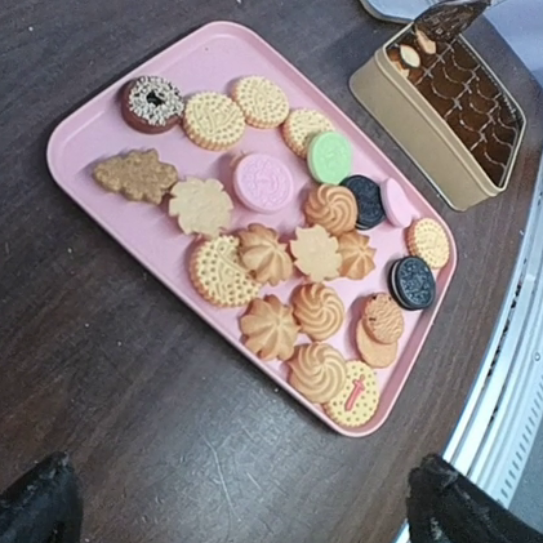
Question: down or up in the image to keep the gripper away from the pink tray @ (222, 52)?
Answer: down

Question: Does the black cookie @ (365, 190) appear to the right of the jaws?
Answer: yes

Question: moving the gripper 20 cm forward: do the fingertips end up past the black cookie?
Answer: no

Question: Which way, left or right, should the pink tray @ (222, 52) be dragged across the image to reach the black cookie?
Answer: right

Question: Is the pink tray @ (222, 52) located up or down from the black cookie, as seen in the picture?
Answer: up

